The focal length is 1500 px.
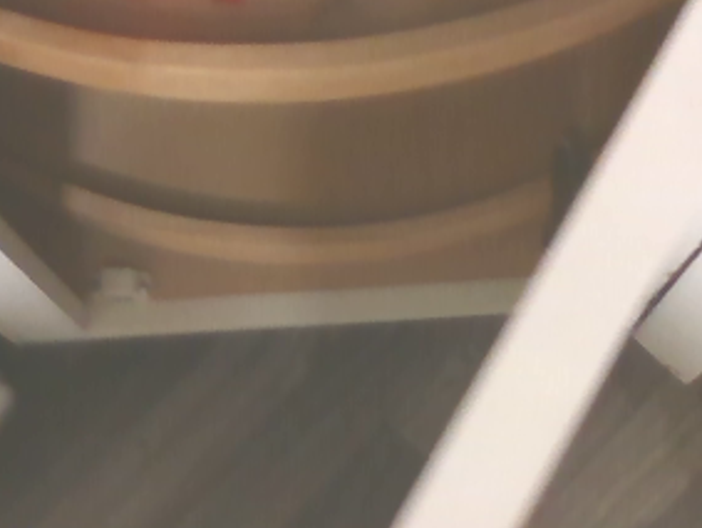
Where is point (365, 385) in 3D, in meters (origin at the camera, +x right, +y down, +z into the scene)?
(0.011, 0.087, 1.065)

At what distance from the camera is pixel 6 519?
1.046 meters

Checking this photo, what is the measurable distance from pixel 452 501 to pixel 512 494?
0.43 inches

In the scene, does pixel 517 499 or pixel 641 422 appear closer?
pixel 517 499

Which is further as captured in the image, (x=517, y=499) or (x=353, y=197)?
(x=353, y=197)

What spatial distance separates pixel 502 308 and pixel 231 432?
218mm

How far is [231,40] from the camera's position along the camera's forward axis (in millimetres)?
678

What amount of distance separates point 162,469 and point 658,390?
0.354 metres

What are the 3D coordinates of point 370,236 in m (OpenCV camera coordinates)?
(0.012, -0.017, 0.932)

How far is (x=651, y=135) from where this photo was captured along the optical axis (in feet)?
0.946

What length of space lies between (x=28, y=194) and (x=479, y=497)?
72.1 cm

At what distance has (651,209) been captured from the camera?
285 millimetres

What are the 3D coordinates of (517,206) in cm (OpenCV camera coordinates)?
(10.4, -3.6, 94.2)

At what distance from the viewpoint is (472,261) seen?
3.203 ft

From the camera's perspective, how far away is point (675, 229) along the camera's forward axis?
0.931ft

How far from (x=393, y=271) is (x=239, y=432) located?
0.580ft

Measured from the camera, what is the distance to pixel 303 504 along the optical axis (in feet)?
3.433

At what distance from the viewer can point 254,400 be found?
1.064 metres

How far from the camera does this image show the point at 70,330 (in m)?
0.968

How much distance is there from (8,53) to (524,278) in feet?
1.376
